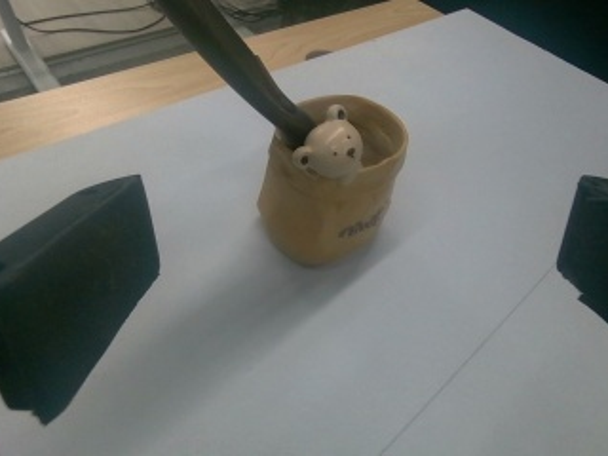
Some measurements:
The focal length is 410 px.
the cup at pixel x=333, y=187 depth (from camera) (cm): 20.9
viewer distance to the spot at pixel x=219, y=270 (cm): 25.7
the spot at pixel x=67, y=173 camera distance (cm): 29.5
